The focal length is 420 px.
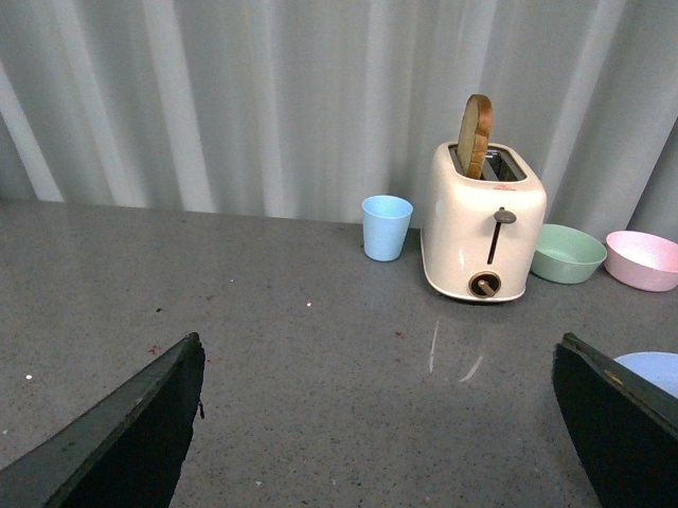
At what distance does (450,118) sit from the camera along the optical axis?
0.67 m

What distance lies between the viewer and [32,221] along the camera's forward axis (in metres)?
0.77

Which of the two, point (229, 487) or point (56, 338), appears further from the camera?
point (56, 338)

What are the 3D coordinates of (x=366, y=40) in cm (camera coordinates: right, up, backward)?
(3.9, 31.6, -60.4)

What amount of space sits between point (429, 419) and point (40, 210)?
818 millimetres

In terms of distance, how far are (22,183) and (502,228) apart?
889mm

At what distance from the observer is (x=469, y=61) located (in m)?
0.62

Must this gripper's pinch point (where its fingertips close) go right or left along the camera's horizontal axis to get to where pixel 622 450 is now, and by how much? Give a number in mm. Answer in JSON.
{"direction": "right", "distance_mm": 44}

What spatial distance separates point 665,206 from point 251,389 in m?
0.71

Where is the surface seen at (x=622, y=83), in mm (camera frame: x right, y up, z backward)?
(432, 270, -637)

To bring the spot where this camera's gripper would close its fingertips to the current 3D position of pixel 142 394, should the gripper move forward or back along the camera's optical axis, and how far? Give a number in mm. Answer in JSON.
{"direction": "back", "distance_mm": 27}

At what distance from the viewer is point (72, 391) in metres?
0.43

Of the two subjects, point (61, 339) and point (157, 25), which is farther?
point (157, 25)

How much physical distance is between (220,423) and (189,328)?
0.15 m

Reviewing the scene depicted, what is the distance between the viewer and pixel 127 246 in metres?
0.70

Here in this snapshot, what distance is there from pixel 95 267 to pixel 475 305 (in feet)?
1.85

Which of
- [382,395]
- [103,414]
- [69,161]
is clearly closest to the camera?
[103,414]

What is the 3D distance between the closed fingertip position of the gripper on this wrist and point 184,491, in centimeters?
33.0

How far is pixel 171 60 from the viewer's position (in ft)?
2.10

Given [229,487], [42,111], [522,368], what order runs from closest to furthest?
[229,487]
[522,368]
[42,111]

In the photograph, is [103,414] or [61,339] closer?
[103,414]

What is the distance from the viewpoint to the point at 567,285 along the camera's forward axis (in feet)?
2.05

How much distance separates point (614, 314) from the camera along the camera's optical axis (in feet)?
1.86

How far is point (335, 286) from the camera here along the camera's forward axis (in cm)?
61.0

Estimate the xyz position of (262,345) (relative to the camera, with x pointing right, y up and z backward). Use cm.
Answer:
(-9.1, -10.1, -50.2)

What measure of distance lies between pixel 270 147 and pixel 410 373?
1.425ft

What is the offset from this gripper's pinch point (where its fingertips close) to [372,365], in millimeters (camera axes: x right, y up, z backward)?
(29, -98, -375)
